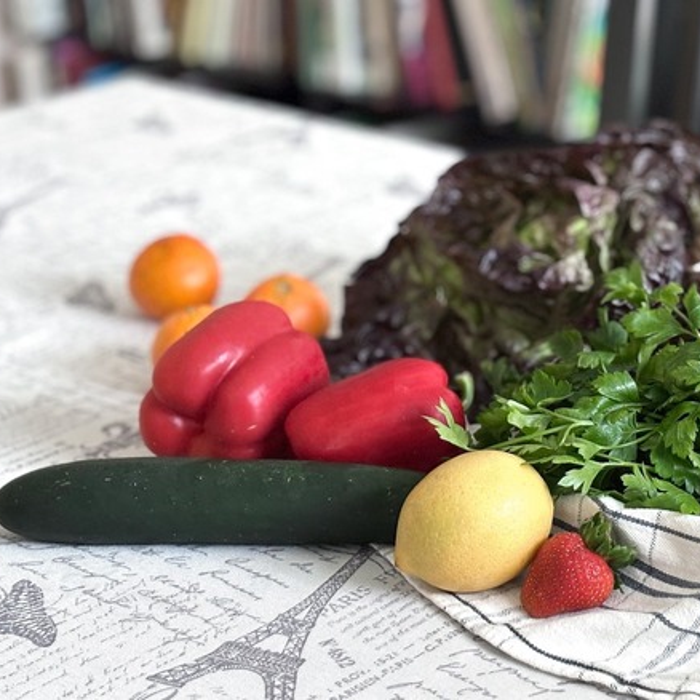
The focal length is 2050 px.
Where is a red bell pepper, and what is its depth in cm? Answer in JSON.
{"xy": [232, 385], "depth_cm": 100.2}
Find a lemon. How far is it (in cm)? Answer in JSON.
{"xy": [473, 521], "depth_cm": 91.5}
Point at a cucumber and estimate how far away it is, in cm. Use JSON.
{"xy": [205, 502], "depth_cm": 96.1}
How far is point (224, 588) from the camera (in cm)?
94.7
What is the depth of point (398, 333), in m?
1.143
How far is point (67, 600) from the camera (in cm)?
93.6
